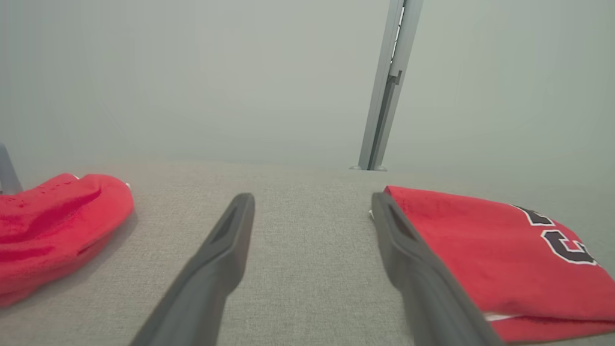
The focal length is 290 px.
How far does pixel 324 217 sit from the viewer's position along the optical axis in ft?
1.108

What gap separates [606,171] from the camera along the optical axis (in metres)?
0.831

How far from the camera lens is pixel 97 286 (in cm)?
23.1

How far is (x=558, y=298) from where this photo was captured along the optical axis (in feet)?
0.737

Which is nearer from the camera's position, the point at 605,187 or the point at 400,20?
the point at 400,20

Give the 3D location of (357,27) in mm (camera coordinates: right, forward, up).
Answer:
(112, 656, 323)

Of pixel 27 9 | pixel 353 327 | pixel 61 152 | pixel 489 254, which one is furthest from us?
pixel 61 152

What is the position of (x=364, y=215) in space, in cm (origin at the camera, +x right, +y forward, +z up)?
(6.8, 34.7, -5.1)

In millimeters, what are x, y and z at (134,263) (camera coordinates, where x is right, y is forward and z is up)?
(-150, 255, -79)

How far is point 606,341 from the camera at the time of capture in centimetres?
22.1

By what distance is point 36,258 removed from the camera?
21.8cm

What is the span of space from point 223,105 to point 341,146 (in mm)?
313

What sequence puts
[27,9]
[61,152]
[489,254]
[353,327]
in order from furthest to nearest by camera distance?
[61,152]
[27,9]
[489,254]
[353,327]

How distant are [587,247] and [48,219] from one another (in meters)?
0.572

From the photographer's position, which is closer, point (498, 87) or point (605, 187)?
point (498, 87)

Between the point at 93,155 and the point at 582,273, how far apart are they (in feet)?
3.127

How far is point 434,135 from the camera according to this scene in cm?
77.9

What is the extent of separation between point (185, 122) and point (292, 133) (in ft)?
0.864

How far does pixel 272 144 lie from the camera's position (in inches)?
30.20

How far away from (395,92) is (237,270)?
0.723 m

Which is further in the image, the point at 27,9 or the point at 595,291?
the point at 27,9

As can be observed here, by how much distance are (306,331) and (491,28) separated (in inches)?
30.40

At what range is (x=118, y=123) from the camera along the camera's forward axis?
2.383 ft
